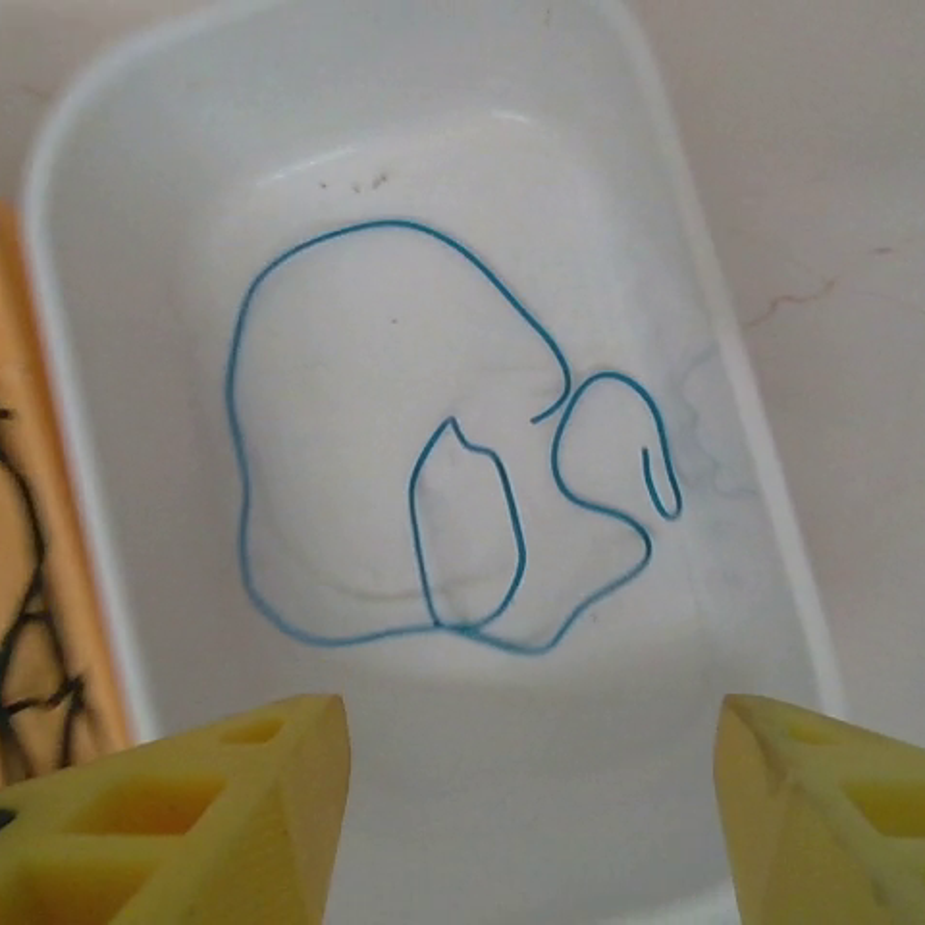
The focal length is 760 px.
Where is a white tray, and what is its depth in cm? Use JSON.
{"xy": [528, 789], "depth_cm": 23.3}
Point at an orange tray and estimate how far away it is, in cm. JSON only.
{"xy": [6, 627], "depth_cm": 24.4}
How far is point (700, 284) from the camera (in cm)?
18.0
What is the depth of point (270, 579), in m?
0.239
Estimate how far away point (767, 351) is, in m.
0.239
